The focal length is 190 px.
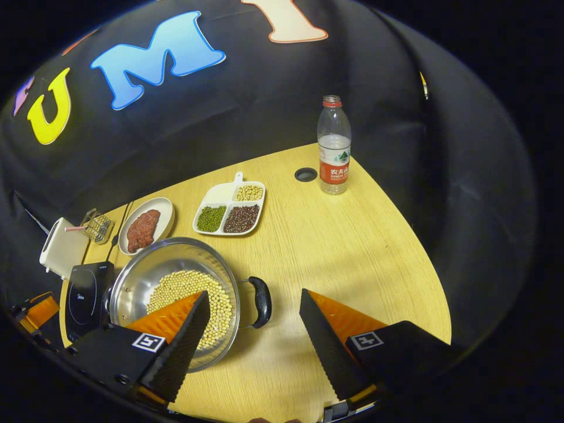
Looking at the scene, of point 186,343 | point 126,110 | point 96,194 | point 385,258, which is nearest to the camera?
point 186,343

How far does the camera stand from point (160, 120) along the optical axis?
38.2cm

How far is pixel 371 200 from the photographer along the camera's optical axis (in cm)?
36.3

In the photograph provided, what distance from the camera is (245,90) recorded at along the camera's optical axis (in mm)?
388

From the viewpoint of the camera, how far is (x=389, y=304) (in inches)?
8.66

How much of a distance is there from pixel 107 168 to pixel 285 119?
0.616 m

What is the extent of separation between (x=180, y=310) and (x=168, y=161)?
1.782ft

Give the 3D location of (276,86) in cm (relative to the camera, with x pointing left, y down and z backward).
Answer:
(-0.1, -37.3, -39.7)

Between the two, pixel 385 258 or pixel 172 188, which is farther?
pixel 172 188

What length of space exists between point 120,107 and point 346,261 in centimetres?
68.6

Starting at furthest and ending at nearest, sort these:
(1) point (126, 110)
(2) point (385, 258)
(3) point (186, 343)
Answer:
(1) point (126, 110), (2) point (385, 258), (3) point (186, 343)

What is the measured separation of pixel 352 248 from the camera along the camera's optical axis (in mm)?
300

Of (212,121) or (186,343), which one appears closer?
(186,343)

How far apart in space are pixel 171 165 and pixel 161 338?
57.7 cm

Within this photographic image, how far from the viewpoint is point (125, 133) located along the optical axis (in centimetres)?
36.2

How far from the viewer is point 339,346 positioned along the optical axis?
0.068 m

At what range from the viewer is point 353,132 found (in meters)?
0.520

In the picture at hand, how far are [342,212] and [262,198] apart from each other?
166 mm

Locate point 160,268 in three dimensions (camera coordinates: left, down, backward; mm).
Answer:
(239, 129, -302)

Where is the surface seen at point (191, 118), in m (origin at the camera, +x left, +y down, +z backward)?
(0.233, -0.291, -0.410)

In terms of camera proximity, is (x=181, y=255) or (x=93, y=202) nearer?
(x=181, y=255)

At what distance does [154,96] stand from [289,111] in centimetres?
37.4

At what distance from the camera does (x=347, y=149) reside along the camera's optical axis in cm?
31.1
